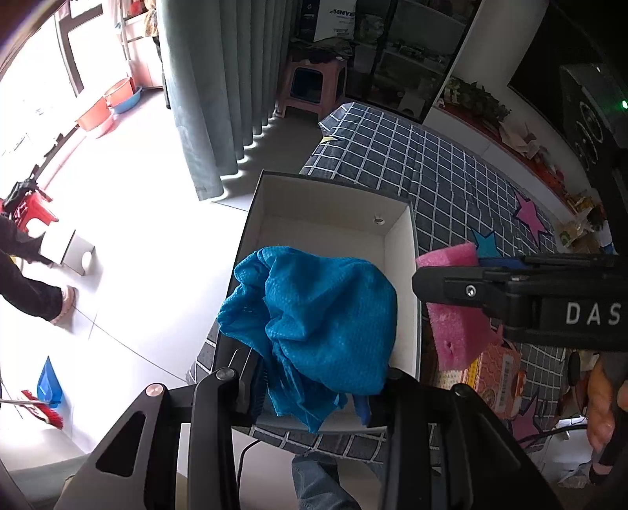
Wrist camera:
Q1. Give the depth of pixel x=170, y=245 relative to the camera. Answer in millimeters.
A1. About 898 millimeters

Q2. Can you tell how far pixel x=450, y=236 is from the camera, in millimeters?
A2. About 406 millimeters

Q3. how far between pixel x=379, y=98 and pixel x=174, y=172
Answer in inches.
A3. About 56.2 inches

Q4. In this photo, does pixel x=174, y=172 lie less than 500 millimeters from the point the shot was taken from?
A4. Nope

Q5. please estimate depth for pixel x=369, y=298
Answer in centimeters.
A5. About 8.2 centimeters

